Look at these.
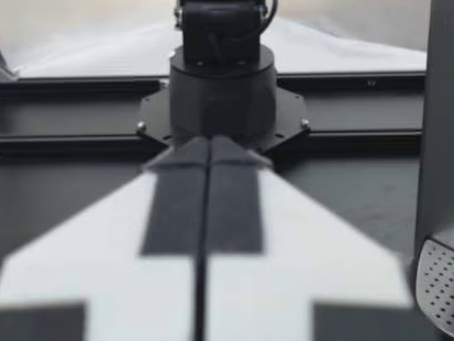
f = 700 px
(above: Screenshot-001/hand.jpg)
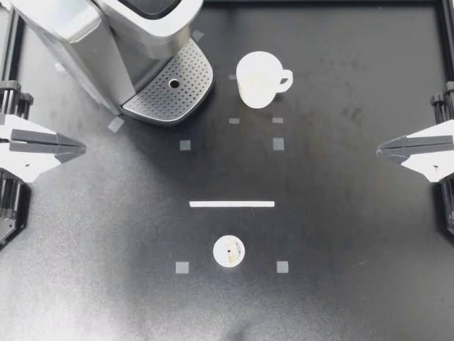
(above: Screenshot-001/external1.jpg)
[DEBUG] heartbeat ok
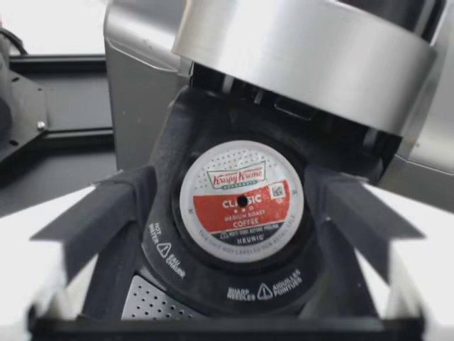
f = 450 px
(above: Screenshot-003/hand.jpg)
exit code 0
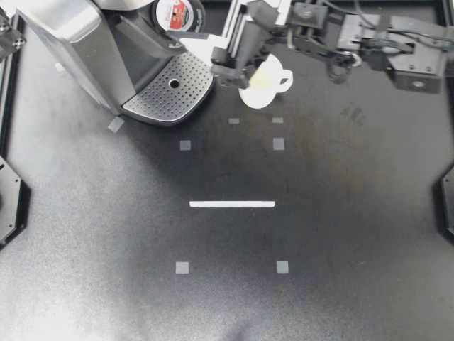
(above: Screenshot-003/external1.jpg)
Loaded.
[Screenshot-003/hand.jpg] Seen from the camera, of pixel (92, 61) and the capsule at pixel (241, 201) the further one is pixel (92, 61).
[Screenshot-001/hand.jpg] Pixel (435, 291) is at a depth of 22 in.
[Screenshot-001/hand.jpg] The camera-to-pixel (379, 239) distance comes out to 26 in.
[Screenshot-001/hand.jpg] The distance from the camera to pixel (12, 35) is 40 in.
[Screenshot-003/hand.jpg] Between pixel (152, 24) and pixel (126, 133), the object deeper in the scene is pixel (126, 133).
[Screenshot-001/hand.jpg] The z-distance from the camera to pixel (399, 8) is 42 in.
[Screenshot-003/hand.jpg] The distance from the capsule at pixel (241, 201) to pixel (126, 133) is 6 in.
